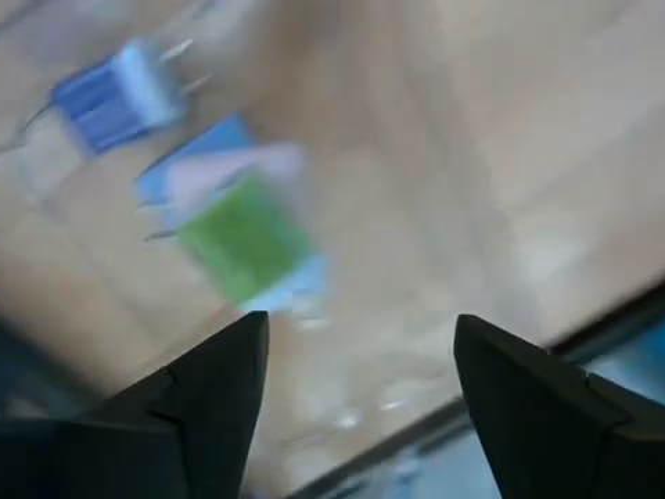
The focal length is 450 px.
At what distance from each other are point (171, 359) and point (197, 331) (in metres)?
0.02

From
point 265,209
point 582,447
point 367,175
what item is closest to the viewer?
point 582,447

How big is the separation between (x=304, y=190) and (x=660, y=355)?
0.780ft

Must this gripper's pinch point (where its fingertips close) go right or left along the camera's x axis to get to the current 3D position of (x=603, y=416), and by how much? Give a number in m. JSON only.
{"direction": "right", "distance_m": 0.030}

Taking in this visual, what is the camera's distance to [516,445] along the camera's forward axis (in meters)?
0.08

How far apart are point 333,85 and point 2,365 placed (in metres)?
0.20

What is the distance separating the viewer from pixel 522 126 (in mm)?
204

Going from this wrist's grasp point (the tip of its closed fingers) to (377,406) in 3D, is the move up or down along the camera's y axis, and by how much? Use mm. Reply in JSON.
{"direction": "down", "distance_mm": 75}

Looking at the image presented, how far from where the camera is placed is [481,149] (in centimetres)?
20.6

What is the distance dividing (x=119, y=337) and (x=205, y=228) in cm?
14.3

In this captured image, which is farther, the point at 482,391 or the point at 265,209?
the point at 265,209

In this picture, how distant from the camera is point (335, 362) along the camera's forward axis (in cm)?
25.2

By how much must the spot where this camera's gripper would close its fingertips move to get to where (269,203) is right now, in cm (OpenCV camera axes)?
(-2.4, -3.3, 1.2)

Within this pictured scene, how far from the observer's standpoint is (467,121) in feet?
0.66

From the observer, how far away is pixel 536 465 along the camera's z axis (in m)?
0.07

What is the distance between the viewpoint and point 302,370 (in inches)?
9.93

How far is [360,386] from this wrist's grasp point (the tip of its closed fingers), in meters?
0.16

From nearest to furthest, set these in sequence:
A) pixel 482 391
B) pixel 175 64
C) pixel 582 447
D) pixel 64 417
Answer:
pixel 582 447
pixel 482 391
pixel 175 64
pixel 64 417

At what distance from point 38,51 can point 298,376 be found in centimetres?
19.6

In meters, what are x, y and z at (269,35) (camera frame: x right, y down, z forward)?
(-0.025, -0.084, 0.174)

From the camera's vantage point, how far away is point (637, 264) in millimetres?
244

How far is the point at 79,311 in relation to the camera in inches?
8.71

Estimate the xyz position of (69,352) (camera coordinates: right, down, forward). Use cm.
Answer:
(-13.9, 5.5, 23.1)

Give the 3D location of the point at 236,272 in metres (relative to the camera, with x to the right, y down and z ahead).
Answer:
(-0.027, 0.006, 0.126)

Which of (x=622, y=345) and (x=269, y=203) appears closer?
(x=269, y=203)

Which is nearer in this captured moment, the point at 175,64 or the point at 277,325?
the point at 175,64

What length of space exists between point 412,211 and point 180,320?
13.0 centimetres
